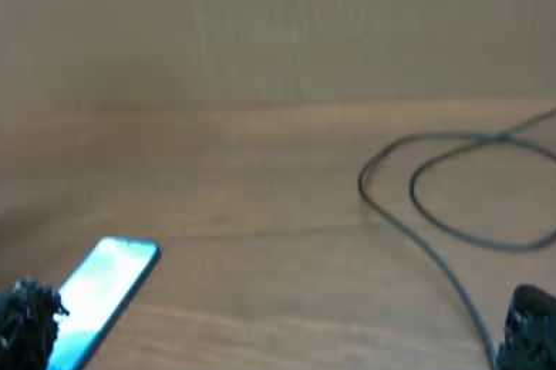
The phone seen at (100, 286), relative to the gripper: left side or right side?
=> left
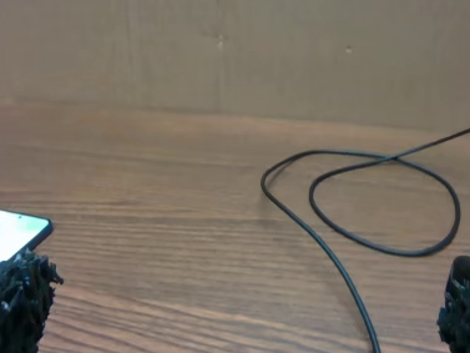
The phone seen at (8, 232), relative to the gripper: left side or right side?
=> left
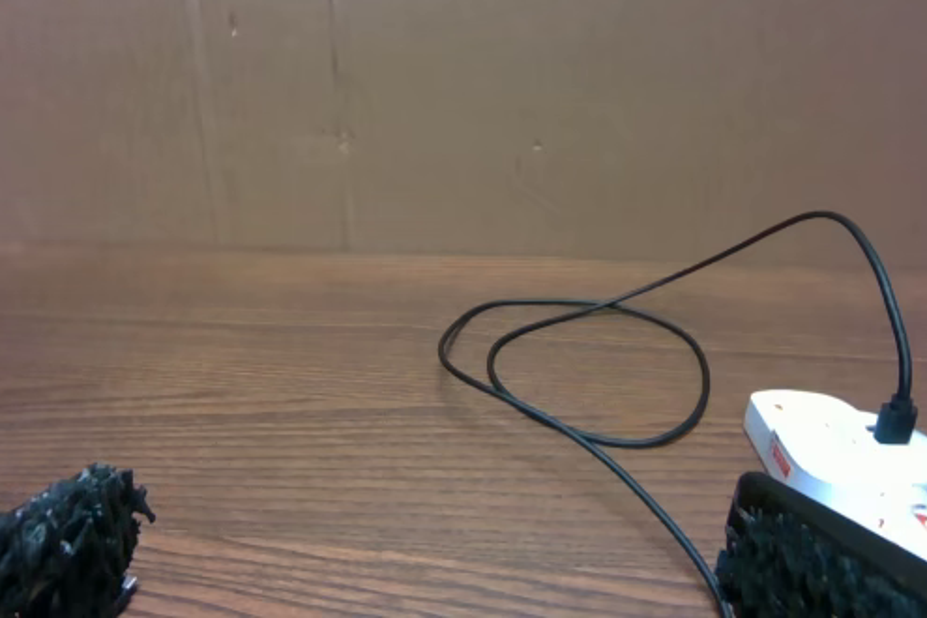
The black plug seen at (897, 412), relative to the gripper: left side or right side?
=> right
